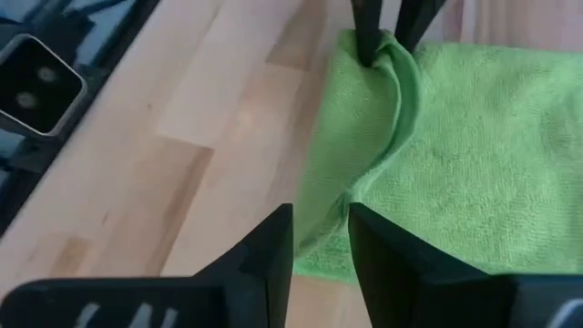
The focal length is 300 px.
the spot at pixel (422, 131) z-depth (millimeters) = 168
distance between the spot at pixel (184, 111) and the spot at pixel (227, 209) (millimeters) = 73
camera depth of the spot at pixel (396, 251) (millimeters) = 67
foreground pick, the spot at pixel (227, 209) vs the spot at pixel (184, 111) = spot at pixel (227, 209)
